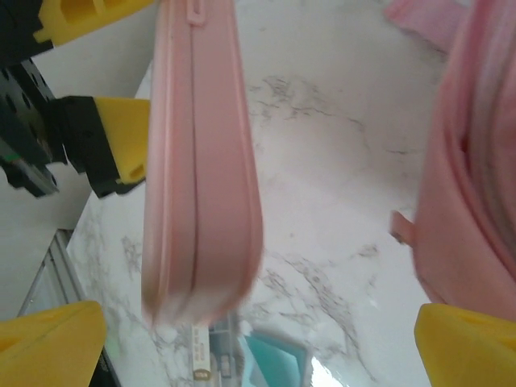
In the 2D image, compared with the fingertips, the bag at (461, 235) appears higher.
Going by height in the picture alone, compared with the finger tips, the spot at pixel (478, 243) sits higher.
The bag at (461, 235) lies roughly 2.8 in from the fingertips.
